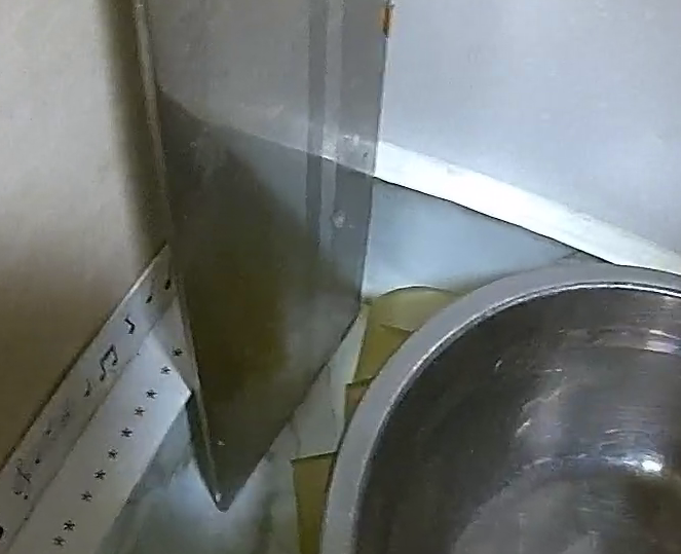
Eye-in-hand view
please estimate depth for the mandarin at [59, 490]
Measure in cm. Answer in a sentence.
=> I don't see any mandarin in this image.
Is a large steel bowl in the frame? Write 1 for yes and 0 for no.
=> 1
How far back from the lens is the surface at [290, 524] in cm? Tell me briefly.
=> 21.8 cm from the camera.
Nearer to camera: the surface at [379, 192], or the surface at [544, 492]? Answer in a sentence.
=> The surface at [544, 492] is the nearer one.
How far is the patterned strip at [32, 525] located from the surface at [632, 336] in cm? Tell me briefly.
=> Roughly 17.0 cm in a straight line.
